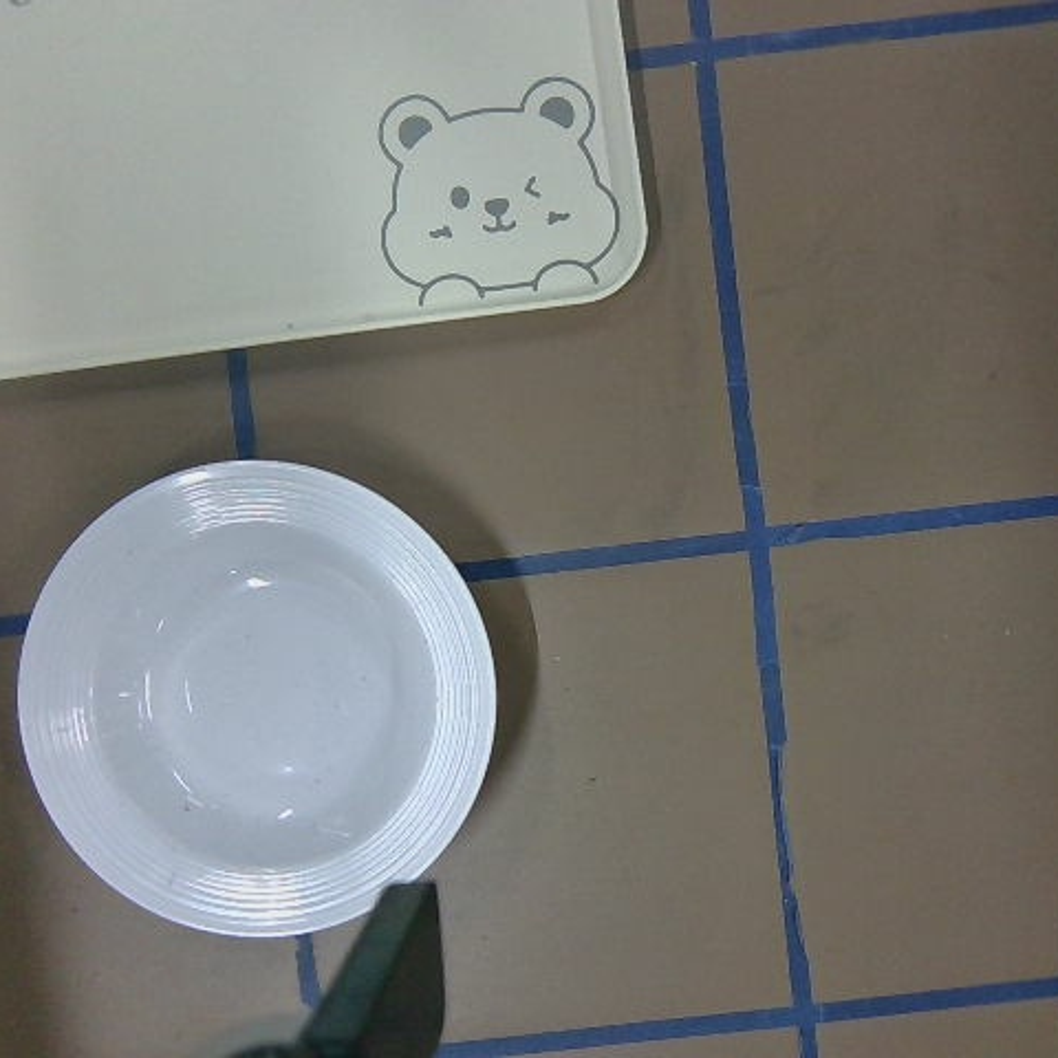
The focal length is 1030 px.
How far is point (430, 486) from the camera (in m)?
0.505
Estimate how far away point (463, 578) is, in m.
0.506
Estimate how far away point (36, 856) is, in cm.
51.2
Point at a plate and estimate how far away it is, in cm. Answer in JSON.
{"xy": [256, 666], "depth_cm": 50.1}
